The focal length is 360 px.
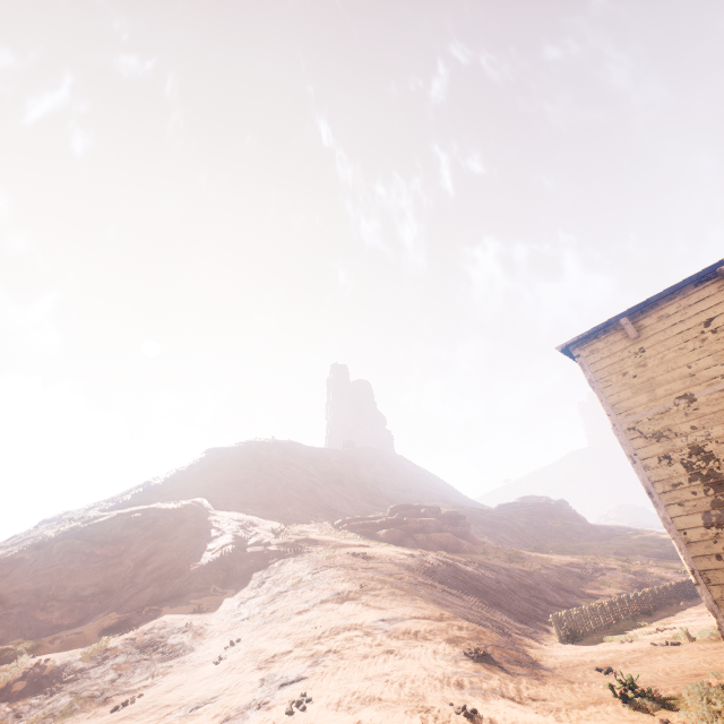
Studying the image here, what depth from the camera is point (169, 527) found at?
25.1 meters

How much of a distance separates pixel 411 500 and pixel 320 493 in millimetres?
26058

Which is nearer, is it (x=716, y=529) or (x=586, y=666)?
(x=716, y=529)

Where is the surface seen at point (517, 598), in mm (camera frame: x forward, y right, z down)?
(20062, 8621, 13135)

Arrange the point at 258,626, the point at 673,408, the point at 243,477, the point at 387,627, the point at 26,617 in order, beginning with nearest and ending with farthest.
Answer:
the point at 673,408 < the point at 387,627 < the point at 258,626 < the point at 26,617 < the point at 243,477

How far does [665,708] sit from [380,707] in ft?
18.8

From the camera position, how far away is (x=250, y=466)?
42906 millimetres

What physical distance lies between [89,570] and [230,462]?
20309 millimetres

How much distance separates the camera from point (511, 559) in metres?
29.4

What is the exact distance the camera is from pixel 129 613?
59.0 ft

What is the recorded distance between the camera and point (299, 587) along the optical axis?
16672 mm

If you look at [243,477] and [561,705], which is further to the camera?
[243,477]

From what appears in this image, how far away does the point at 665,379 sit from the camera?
287 inches

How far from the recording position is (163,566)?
22.1 metres

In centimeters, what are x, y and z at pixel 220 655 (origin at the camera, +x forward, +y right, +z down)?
(1255, -492, 1017)

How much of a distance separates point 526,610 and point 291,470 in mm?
32361

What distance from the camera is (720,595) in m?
5.97

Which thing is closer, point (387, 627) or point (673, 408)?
point (673, 408)

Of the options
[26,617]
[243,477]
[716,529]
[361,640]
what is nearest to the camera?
[716,529]

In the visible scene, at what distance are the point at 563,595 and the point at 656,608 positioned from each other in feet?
18.7

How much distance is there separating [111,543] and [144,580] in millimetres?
4860

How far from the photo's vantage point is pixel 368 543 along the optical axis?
23.6 metres

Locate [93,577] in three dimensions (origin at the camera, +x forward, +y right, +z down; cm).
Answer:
(2209, -1640, 1315)
